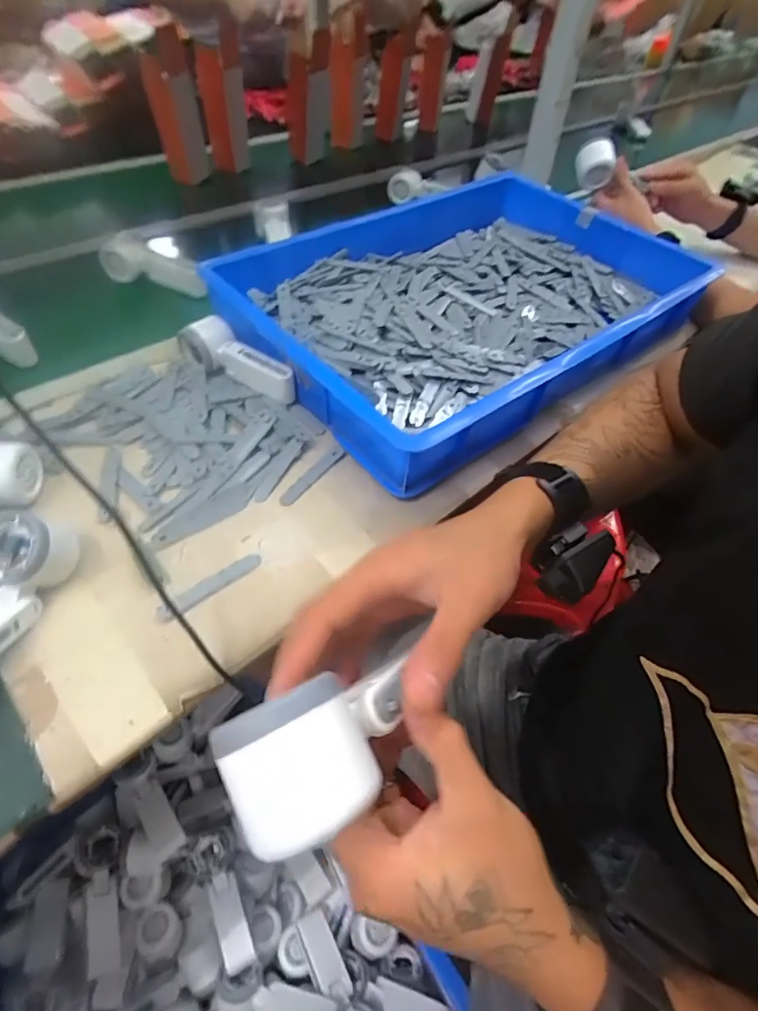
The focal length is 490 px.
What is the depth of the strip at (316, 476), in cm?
52.2
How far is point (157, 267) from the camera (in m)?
0.734
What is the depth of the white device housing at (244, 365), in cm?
59.5
